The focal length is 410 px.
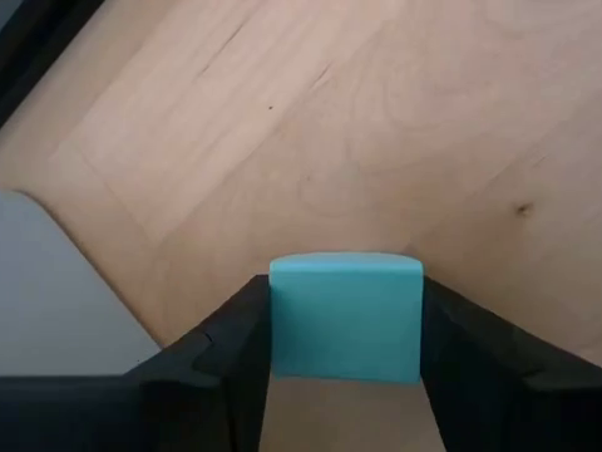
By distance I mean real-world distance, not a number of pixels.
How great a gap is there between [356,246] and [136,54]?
8.3 cm

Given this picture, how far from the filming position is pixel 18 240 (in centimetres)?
11.0

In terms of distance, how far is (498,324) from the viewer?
2.94 inches

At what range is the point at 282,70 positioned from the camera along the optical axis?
106mm

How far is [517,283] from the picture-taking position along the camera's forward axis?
9.8cm

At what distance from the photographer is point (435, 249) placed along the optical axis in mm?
102

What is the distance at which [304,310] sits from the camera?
3.79 inches

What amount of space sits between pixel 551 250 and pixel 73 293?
0.405ft

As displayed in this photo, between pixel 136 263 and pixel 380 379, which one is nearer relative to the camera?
pixel 380 379

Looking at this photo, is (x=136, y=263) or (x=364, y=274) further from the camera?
(x=136, y=263)

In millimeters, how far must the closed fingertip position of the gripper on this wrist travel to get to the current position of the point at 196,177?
53

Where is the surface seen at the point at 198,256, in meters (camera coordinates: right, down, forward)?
(-0.030, 0.009, 0.118)

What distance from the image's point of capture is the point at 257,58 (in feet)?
0.353

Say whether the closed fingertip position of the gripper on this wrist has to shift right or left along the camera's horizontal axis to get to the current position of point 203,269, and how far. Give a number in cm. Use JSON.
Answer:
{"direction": "left", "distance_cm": 3.9}

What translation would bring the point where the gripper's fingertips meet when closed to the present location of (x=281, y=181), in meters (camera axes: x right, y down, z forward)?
(-0.016, -0.032, 0.000)

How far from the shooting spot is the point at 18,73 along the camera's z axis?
0.122 metres

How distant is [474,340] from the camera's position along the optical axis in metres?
0.070

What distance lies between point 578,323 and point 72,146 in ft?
0.484

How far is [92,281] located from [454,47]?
118 mm

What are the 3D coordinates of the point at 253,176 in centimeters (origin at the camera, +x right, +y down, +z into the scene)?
(-1.3, -1.3, 11.1)

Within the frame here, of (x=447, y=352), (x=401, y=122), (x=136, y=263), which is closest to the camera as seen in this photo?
(x=447, y=352)

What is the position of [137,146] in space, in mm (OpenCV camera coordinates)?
(-48, -23, 119)

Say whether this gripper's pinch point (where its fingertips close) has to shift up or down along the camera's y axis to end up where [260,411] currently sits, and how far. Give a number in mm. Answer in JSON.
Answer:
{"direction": "down", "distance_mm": 20}

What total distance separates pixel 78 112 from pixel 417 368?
0.392 ft

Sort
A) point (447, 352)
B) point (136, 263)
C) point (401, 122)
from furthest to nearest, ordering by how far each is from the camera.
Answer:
1. point (136, 263)
2. point (401, 122)
3. point (447, 352)

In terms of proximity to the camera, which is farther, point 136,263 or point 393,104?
point 136,263
